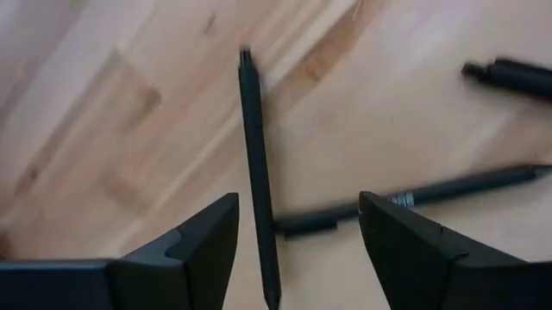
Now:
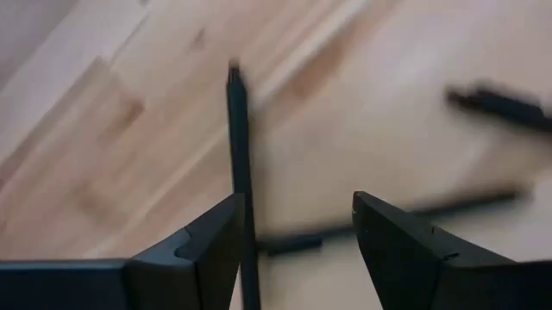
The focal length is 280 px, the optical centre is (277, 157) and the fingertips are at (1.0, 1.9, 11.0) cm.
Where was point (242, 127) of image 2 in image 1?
[256, 111]
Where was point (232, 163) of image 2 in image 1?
[247, 149]
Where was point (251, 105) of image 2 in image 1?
[264, 90]
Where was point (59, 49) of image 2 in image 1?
[77, 44]
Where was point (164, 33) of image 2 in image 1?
[175, 21]
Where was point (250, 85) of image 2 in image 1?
[262, 70]
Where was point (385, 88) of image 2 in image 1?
[397, 68]
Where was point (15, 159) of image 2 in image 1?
[46, 153]
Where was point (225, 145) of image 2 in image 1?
[241, 129]
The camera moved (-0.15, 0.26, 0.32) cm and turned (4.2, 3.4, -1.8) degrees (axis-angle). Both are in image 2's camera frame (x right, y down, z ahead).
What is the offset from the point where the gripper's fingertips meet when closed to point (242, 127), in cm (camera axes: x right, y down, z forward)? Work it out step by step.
Match in image 1: (256, 111)
Lens distortion: small
With the camera's turn undone = (256, 111) rotated by (-4.2, -3.4, 1.8) degrees = (241, 131)
Parallax in y = 131 - 127 = 4 px, too small to triangulate
Depth by eye: about 14.7 cm
Right of the camera = (x - centre x) * depth / focal length = (242 - 277) * 14.7 / 280 = -1.8 cm
Down from the camera = (y - centre y) * depth / focal length = (127 - 157) * 14.7 / 280 = -1.6 cm
From the fingertips = (right, down, depth) - fingertips = (-1.8, -1.6, 14.7) - (1.0, 1.9, 11.0) = (-2.8, -3.5, 3.7) cm
Between the fingers? no
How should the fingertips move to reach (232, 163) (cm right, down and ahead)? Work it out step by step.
Match in image 1: (247, 149)
Lens distortion: small
With the camera's turn undone = (247, 149) rotated by (-4.2, -3.4, 1.8) degrees = (230, 168)
Parallax in y = 168 - 163 = 5 px, too small to triangulate
Depth by eye: about 14.9 cm
Right of the camera = (x - centre x) * depth / focal length = (232 - 277) * 14.9 / 280 = -2.4 cm
Down from the camera = (y - centre y) * depth / focal length = (163 - 157) * 14.9 / 280 = 0.3 cm
From the fingertips = (right, down, depth) - fingertips = (-2.4, 0.3, 14.9) - (1.0, 1.9, 11.0) = (-3.4, -1.6, 3.9) cm
Between the fingers? no
